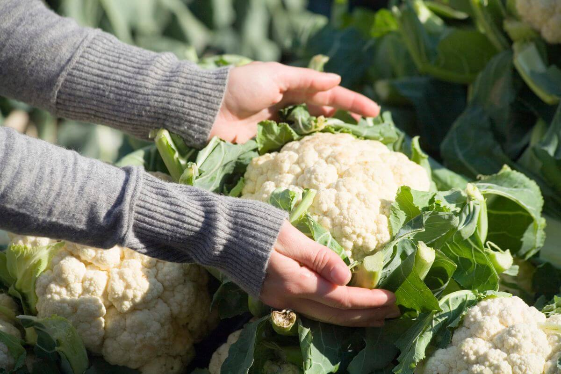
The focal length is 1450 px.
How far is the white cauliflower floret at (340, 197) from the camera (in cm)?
131.0
